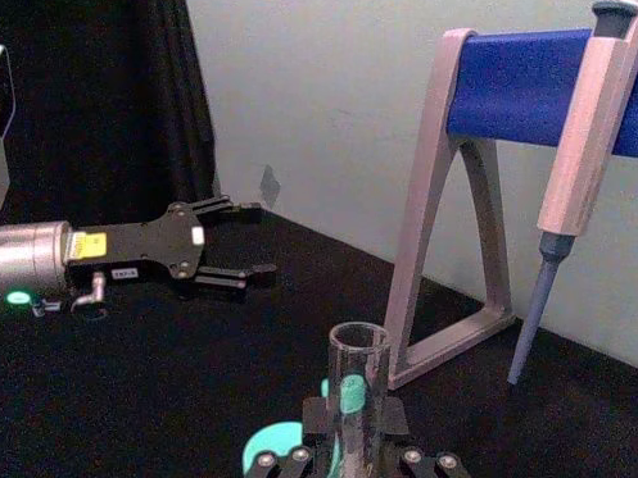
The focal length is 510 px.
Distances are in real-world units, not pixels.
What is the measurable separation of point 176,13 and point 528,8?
27.23 inches

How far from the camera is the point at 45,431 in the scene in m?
0.39

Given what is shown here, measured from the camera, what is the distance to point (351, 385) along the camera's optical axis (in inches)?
5.32

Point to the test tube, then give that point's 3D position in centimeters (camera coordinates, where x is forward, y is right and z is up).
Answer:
[354, 387], at (13.5, 1.0, -4.0)

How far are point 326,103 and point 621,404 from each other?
1.599 ft

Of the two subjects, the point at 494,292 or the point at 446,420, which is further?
the point at 494,292

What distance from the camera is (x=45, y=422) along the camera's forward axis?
1.298ft

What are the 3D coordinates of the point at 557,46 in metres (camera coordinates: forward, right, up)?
(0.298, 0.142, 0.114)

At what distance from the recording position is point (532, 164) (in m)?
0.46

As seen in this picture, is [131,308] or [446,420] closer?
[446,420]

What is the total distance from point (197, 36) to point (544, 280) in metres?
0.83

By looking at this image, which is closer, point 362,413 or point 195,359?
point 362,413

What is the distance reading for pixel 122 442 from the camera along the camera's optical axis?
0.37m

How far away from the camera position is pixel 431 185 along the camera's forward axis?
1.216ft

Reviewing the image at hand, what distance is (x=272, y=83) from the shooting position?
77.3 cm

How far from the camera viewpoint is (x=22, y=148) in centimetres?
87.1

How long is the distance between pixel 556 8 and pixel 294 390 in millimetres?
374

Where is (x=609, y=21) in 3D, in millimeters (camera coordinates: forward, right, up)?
(244, 142, 107)
